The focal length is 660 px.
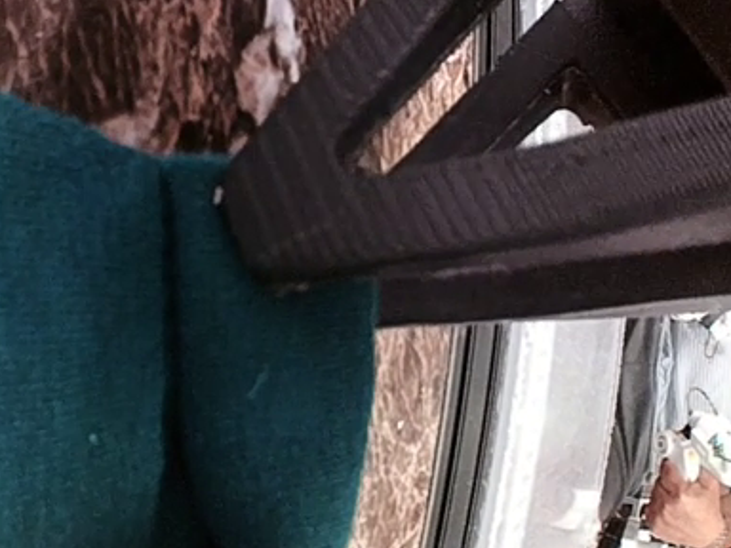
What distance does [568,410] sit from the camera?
35.1 cm

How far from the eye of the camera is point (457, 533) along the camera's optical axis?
20.6cm

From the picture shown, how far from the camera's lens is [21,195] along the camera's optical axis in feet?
0.189

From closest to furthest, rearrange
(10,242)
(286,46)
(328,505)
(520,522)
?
1. (10,242)
2. (328,505)
3. (286,46)
4. (520,522)

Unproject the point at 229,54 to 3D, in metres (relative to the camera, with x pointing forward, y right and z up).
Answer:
(0.090, -0.019, 0.032)

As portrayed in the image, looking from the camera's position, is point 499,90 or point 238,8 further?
point 499,90

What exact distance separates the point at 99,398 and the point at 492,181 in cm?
4.8

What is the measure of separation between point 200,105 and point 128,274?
28 millimetres

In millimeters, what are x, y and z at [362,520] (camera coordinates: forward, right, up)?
(141, 0, -55)

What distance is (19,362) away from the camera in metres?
0.058

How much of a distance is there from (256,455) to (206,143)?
43 millimetres

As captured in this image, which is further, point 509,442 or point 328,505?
point 509,442

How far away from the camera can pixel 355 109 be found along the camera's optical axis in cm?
7.0

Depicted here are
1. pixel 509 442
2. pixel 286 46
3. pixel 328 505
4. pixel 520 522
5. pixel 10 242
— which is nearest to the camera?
pixel 10 242

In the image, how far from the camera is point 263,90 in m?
0.098

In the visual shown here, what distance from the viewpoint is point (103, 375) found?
0.067m

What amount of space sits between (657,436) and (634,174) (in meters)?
1.014

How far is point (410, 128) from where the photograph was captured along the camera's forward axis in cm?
14.8

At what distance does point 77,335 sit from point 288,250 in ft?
0.081

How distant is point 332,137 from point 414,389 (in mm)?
101

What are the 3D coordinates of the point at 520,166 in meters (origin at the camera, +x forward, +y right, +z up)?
(0.064, 0.016, 0.011)

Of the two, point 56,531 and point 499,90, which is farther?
point 499,90

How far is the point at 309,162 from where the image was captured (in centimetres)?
7.1
